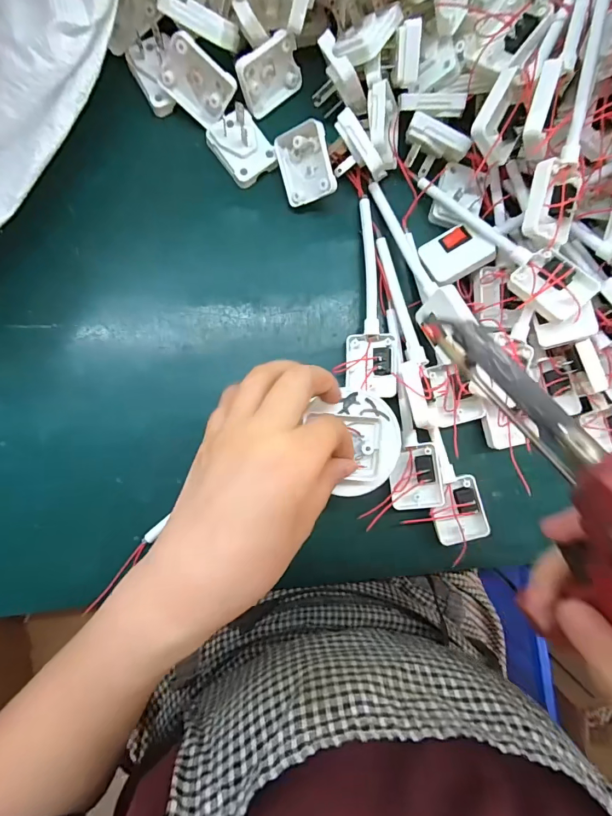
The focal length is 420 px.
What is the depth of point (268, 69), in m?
0.306
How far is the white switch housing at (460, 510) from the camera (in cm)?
32.0
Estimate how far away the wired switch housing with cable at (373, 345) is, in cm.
32.2
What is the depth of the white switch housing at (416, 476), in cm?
31.7
